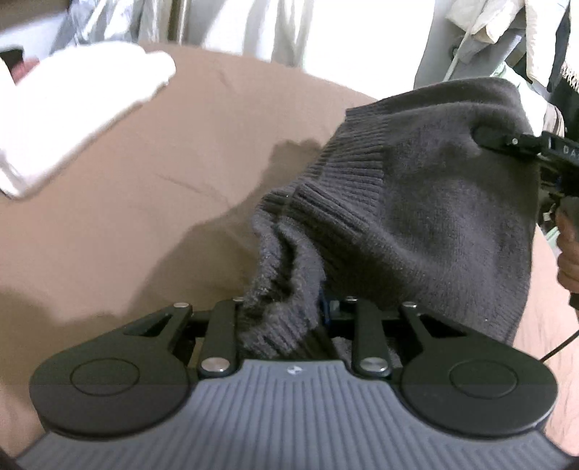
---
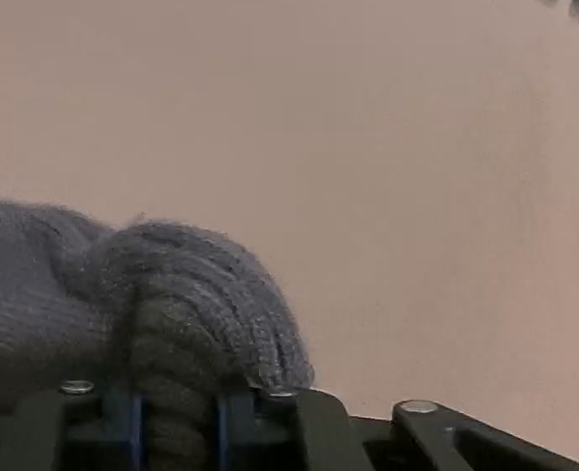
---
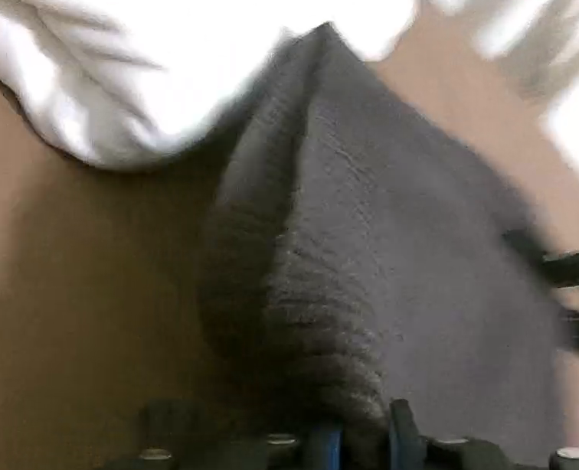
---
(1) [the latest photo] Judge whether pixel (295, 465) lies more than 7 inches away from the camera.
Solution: no
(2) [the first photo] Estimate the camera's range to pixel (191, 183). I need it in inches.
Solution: approx. 11.2 inches
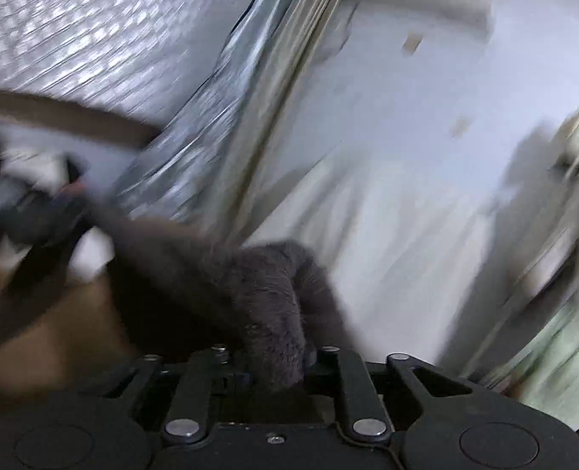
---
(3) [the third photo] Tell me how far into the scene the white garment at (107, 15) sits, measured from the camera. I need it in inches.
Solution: approx. 9.8 inches
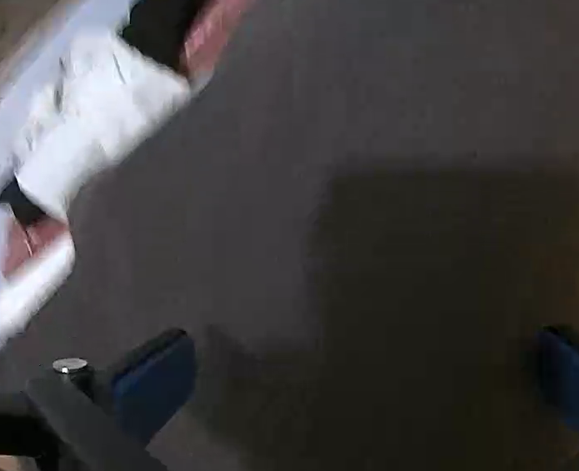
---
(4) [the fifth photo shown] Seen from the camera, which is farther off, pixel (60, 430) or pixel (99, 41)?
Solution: pixel (99, 41)
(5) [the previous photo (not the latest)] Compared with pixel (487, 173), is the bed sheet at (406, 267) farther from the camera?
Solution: no
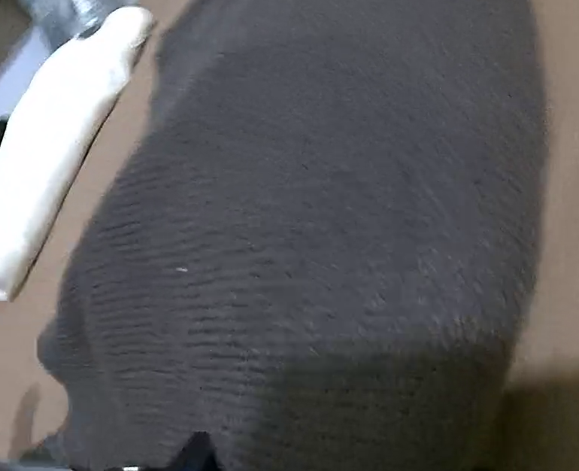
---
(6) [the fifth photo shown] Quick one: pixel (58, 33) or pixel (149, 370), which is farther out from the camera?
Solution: pixel (58, 33)
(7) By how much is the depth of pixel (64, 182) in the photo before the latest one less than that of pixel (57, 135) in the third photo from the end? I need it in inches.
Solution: 14.0 inches
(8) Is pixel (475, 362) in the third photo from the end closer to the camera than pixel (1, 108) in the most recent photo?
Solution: yes
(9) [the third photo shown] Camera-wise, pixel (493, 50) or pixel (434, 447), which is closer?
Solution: pixel (434, 447)
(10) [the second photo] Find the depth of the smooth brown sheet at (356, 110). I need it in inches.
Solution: approx. 9.3 inches
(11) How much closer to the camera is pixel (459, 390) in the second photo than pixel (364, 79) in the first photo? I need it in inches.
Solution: 26.8 inches
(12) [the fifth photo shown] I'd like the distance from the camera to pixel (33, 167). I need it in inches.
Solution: approx. 23.1 inches
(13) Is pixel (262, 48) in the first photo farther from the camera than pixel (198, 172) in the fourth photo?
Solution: no
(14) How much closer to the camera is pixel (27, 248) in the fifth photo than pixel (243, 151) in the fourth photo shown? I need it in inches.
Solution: 33.0 inches
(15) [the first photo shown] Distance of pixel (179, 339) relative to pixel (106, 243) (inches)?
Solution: approx. 7.4 inches
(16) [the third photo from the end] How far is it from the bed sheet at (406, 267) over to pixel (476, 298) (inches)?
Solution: approx. 13.0 inches
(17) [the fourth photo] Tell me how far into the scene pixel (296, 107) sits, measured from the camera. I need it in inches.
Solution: approx. 60.5 inches
